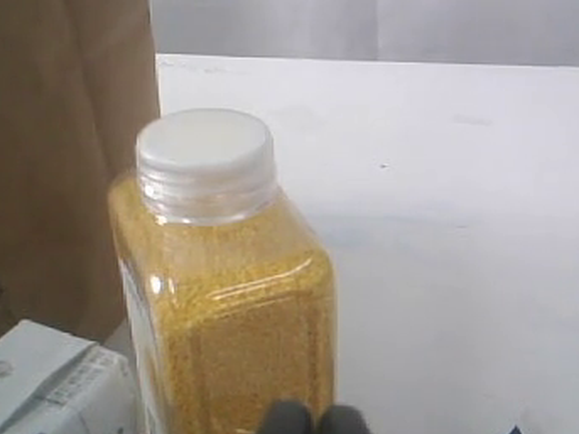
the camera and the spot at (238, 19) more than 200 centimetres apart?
No.

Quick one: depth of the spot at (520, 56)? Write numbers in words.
Seventy-nine centimetres.

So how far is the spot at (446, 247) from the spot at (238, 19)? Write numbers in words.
Forty-four centimetres.

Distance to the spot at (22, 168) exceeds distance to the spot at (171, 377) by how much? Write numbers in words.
Thirteen centimetres.

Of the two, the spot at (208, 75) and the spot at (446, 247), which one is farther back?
The spot at (208, 75).

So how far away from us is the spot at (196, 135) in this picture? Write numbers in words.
Twenty-three centimetres.

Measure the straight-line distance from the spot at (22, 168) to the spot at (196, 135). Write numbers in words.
Thirteen centimetres.

